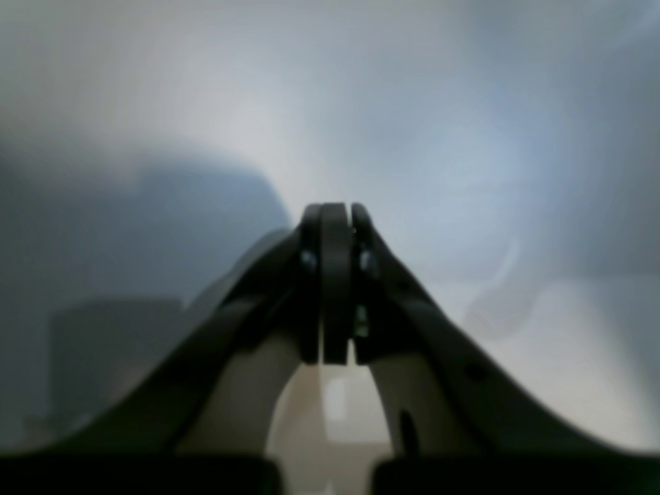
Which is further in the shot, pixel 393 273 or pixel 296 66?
pixel 296 66

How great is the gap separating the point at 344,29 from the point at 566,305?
0.132 m

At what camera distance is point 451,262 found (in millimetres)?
137

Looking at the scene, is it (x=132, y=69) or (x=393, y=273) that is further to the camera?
(x=132, y=69)

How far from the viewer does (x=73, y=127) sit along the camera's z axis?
0.147 metres

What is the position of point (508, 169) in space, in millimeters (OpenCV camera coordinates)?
(66, -29, 137)

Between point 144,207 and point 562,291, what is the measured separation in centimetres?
15.9

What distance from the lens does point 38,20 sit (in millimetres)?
150

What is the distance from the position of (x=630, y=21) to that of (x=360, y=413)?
0.178 meters

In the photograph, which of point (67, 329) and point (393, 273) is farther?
point (67, 329)

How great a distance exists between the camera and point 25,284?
14.5cm

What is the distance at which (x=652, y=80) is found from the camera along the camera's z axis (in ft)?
0.453

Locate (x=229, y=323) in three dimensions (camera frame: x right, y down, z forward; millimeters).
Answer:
(-20, 15, 73)

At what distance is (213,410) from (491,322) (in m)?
0.108

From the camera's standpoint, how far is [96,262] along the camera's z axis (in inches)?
5.68

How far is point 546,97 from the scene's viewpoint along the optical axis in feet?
0.453

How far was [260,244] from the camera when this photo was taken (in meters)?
0.141

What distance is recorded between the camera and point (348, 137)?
141mm

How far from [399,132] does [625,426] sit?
13.5cm

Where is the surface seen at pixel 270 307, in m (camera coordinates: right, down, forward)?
(-0.013, 0.013, 0.080)

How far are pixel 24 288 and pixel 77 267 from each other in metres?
0.023
